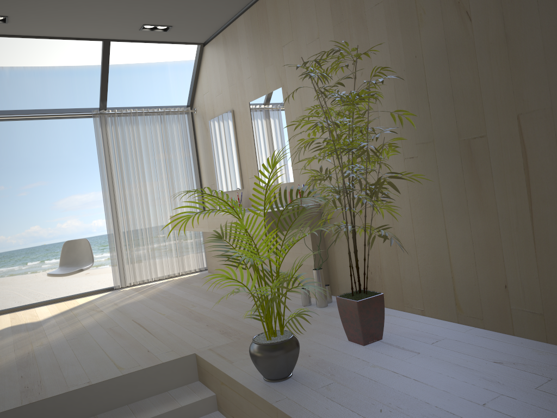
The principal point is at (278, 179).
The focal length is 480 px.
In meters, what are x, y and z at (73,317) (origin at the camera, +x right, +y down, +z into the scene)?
(-1.91, 1.27, 4.48)

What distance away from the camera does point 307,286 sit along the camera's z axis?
2.45m

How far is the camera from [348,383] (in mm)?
2261

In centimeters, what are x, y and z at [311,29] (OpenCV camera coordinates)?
(27, -121, 387)

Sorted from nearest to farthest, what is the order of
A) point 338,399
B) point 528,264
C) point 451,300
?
point 338,399, point 528,264, point 451,300

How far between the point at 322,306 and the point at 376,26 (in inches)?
81.2

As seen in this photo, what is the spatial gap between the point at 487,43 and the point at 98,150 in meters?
4.41

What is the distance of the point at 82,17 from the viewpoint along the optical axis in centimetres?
449

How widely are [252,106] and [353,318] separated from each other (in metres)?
2.71

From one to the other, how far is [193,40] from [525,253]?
14.1ft

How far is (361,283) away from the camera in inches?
144

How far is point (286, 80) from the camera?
4262mm

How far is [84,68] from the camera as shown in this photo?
1524 centimetres

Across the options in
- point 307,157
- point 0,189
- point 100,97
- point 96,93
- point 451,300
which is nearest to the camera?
point 451,300

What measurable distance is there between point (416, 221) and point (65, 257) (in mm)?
3807

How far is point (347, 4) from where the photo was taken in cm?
347

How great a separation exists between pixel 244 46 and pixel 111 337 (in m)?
2.97

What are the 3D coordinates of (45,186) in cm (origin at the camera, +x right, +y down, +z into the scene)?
(-705, 21, 1460)

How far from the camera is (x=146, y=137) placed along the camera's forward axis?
582 centimetres

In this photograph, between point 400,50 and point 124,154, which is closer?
point 400,50

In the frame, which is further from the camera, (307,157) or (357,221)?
(307,157)

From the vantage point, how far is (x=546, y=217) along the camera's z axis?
7.79 ft
